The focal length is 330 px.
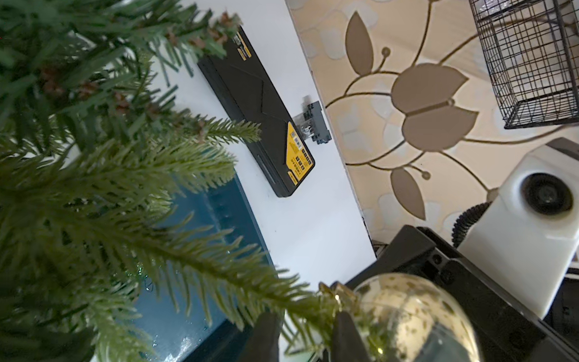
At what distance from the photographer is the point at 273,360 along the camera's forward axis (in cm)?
8.4

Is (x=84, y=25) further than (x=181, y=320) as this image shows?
No

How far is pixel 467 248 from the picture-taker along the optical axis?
0.672ft

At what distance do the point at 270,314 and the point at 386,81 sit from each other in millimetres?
572

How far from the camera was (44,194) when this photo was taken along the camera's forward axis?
0.10m

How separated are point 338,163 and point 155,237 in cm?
54.3

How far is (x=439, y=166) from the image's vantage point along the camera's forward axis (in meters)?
0.59

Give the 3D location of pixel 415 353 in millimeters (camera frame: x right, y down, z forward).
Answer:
(44, 56, 118)

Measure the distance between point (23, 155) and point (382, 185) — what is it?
0.65m

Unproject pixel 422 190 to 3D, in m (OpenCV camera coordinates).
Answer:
(0.265, 0.016, 0.635)

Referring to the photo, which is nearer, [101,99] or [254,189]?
[101,99]

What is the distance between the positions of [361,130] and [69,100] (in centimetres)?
61.8

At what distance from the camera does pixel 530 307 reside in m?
0.18

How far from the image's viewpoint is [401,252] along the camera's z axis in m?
0.19

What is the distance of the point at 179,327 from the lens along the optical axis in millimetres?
400

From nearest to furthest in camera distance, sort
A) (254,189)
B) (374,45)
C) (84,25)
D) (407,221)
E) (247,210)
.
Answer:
(84,25), (247,210), (254,189), (374,45), (407,221)

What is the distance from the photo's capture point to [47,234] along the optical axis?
0.10 m

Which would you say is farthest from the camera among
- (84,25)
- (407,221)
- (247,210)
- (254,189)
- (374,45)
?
(407,221)

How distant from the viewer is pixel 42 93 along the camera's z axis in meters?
0.09

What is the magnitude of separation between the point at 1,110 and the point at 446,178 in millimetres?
625

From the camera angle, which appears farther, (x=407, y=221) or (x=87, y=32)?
(x=407, y=221)

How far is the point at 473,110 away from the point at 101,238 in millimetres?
563

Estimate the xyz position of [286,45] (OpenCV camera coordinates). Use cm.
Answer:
(-0.5, -22.9, 56.3)
